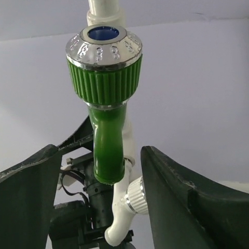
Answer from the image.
> With respect to the gripper, is the white bent tap at x=126, y=207 located on the left or on the right?
right
